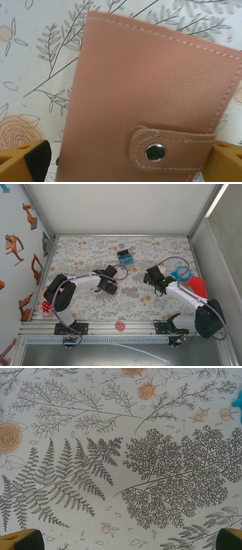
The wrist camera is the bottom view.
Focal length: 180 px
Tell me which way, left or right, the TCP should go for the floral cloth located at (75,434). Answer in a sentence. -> To line up with the floral cloth located at (75,434), the gripper must shift left.
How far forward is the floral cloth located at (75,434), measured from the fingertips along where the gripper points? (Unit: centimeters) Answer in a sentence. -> Ignoring sideways offset, the floral cloth located at (75,434) is ahead of the fingertips along the gripper's pointing direction by 13.0 cm.
